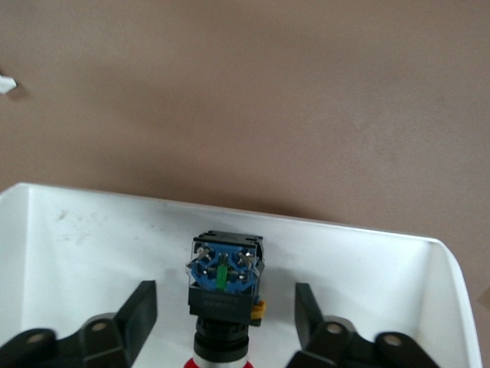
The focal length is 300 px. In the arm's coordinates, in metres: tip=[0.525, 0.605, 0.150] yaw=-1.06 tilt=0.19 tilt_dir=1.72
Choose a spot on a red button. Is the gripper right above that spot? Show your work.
Red button: at (223, 272)
Spot straight below the gripper: (227, 292)
Gap right in the picture ≈ -0.003 m
Gap up in the picture ≈ 0.011 m
Picture right, in the arm's axes = (cos(yaw), sin(yaw)) = (cos(-1.06), sin(-1.06)) = (0.489, -0.872)
Picture up, in the arm's axes = (-sin(yaw), cos(yaw)) = (0.872, 0.489)
Move = gap right × picture right + gap up × picture up = -0.003 × (0.489, -0.872) + 0.011 × (0.872, 0.489) = (0.008, 0.008) m
Goal = tip + move = (0.525, 0.605) + (0.008, 0.008) = (0.533, 0.613) m
Length of the move = √(0.008² + 0.008²) = 0.011 m
Lined up (within 0.02 m)? 0.011 < 0.02, so yes
